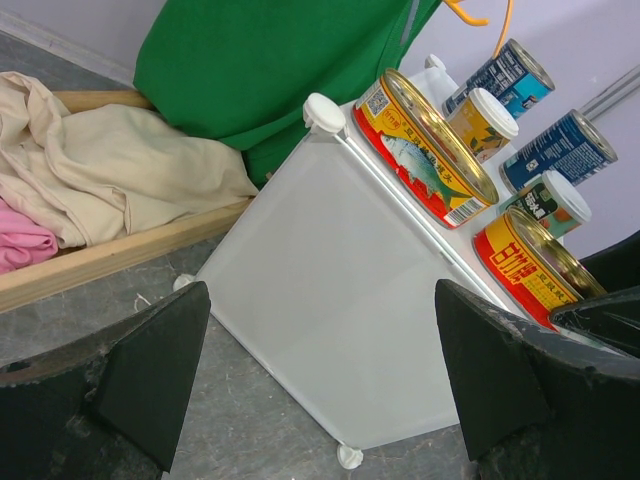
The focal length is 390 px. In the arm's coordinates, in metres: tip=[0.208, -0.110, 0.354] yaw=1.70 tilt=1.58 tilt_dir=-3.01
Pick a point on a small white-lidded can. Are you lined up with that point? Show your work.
Small white-lidded can: at (550, 199)
Where the gripper would land, going straight down: (107, 455)
Offset right in the picture: about 0.281 m
Offset up in the picture: about 0.207 m
Picture right, in the arm's axes = (cos(yaw), sin(yaw)) = (cos(1.70), sin(1.70)) = (-0.129, 0.992)
Picture up, in the arm's axes = (-sin(yaw), cos(yaw)) = (-0.992, -0.129)
Move = offset right * picture right + offset up * picture up = 0.281 * (-0.129, 0.992) + 0.207 * (-0.992, -0.129) = (-0.242, 0.252) m
Target = tip + move = (0.208, -0.110) + (-0.242, 0.252) = (-0.034, 0.142) m
Distance to move = sqrt((-0.242)^2 + 0.252^2) = 0.349 m
Lined up (within 0.02 m)? 0.349 >= 0.02, so no
